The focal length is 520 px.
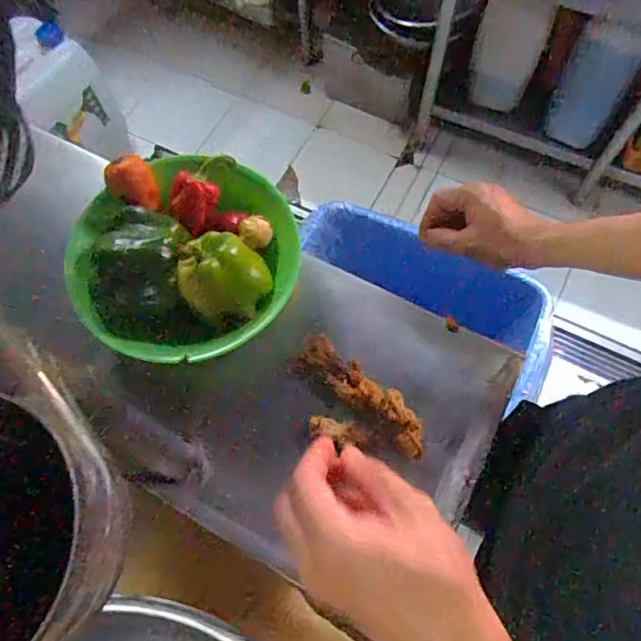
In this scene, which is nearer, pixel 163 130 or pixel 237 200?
pixel 237 200

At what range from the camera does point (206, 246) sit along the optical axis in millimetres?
494

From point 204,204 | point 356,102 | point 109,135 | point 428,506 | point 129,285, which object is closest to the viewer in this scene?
point 428,506

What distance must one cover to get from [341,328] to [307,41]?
1.38 m

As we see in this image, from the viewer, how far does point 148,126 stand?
6.118 feet

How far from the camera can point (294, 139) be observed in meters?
1.95

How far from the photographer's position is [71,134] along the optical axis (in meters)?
1.40

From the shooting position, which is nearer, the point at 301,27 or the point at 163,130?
the point at 301,27

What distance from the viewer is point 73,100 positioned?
1.38 meters

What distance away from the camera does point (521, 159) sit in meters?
1.69

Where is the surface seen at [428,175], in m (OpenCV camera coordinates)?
(0.355, -0.477, 1.729)

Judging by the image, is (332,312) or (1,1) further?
(1,1)

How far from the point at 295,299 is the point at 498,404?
227 millimetres

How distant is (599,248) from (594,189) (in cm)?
127.3

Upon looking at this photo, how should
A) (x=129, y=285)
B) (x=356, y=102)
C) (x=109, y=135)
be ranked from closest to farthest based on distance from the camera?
(x=129, y=285) < (x=109, y=135) < (x=356, y=102)

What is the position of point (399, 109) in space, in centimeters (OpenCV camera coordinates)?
(27.2, -72.2, 179.7)

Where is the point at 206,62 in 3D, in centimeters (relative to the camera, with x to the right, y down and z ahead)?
(-37.3, -84.4, 171.3)

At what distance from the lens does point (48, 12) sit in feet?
5.20

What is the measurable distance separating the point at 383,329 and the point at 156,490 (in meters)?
0.27

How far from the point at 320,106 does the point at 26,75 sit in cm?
90.2

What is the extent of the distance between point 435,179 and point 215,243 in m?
1.38

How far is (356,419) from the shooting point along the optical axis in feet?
1.64

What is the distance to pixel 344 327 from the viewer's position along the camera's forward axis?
54.8 centimetres
